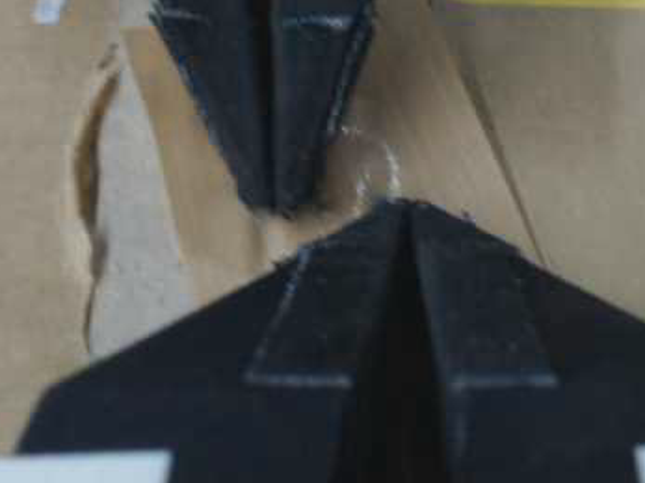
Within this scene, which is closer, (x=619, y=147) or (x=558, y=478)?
(x=558, y=478)

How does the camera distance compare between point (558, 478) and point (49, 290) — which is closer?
point (558, 478)

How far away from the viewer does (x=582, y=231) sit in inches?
6.87

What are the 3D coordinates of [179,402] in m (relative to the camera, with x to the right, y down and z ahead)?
(-0.011, 0.013, 0.097)

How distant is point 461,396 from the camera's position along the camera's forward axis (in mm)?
94

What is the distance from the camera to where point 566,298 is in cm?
11.8

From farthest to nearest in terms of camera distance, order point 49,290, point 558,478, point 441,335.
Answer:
point 49,290 → point 441,335 → point 558,478

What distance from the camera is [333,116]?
15.8 cm

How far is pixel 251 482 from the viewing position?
86mm

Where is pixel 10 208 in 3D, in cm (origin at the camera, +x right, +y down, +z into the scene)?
(-4.5, -0.5, 17.7)

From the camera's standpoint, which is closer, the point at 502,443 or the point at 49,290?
the point at 502,443

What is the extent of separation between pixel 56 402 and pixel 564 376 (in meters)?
0.041

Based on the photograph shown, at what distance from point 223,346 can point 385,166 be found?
0.072 metres

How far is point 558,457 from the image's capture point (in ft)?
0.283

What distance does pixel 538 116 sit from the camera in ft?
0.601

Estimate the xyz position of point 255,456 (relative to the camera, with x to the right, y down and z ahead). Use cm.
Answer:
(-0.5, 1.6, 8.9)

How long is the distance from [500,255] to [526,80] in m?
0.060

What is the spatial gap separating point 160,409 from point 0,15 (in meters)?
0.118

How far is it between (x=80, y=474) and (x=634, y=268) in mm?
107

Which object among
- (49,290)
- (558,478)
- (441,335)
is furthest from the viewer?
(49,290)

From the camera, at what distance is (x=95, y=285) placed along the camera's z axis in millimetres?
170

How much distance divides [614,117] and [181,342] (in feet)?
0.328

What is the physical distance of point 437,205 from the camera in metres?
0.172
